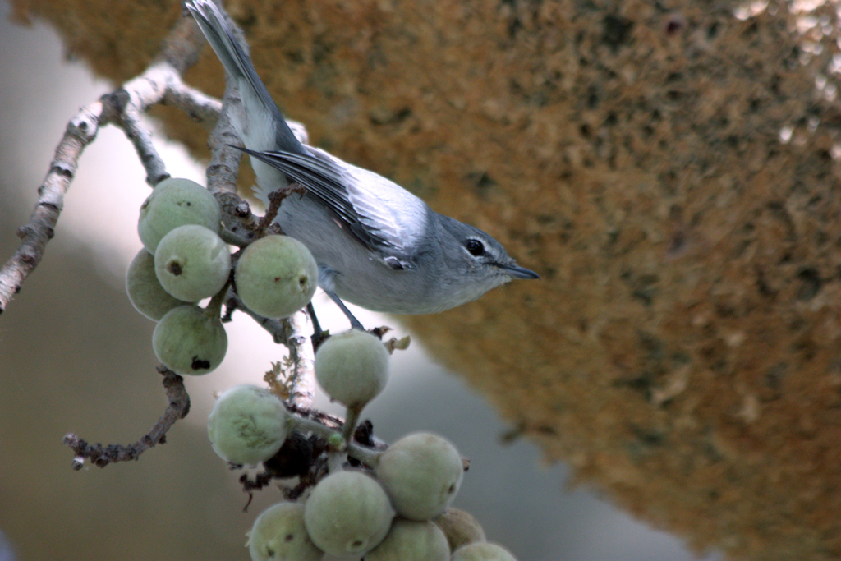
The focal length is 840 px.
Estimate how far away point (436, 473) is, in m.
0.18
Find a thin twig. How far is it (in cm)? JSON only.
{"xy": [146, 440], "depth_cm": 20.0}
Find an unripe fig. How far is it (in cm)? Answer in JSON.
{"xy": [420, 475], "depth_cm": 18.0}
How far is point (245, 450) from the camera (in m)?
0.18
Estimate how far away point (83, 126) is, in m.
0.28
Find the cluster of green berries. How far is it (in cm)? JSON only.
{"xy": [205, 274], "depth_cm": 19.5}
